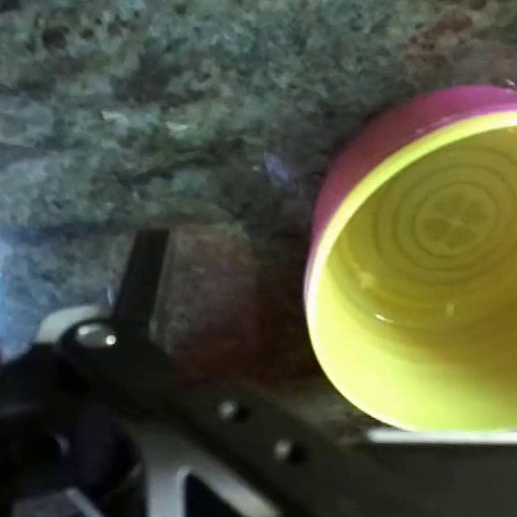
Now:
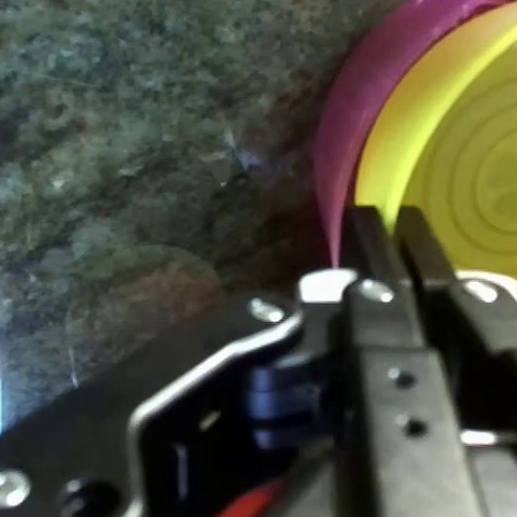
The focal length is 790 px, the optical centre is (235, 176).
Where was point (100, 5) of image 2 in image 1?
[265, 11]
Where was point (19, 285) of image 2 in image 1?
[123, 196]
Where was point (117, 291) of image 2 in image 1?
[193, 227]
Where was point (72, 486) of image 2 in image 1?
on the gripper
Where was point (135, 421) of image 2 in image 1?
on the gripper
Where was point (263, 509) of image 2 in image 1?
on the gripper
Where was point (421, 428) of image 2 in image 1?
on the gripper
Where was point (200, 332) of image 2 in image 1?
on the gripper
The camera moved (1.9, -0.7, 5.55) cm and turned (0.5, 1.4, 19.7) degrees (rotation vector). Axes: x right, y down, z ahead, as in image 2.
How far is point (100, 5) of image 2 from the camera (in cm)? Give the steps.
In image 1: (265, 11)
Lens distortion: small
Without the rotation = (265, 11) rotated by (-0.5, -1.4, -19.7) degrees = (190, 21)
Parallax in x = 190 - 100 = 90 px
Pixels from centre = 190 - 235 = -45 px
Depth = (focal length * move right - pixels from centre * move ahead) / parallax = (790 * 1.9 - (-45) * 5.55) / 90 = (1501 - (-249.75)) / 90 = 1750.75 / 90 = 19.5 cm
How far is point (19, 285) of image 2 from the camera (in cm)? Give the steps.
In image 1: (123, 196)
Lens distortion: small
Without the rotation = (123, 196) rotated by (-0.5, -1.4, -19.7) degrees = (118, 243)
Parallax in x = 118 - 19 = 99 px
Pixels from centre = 118 - 235 = -117 px
Depth = (focal length * move right - pixels from centre * move ahead) / parallax = (790 * 1.9 - (-117) * 5.55) / 99 = (1501 - (-649.35)) / 99 = 2150.35 / 99 = 21.7 cm
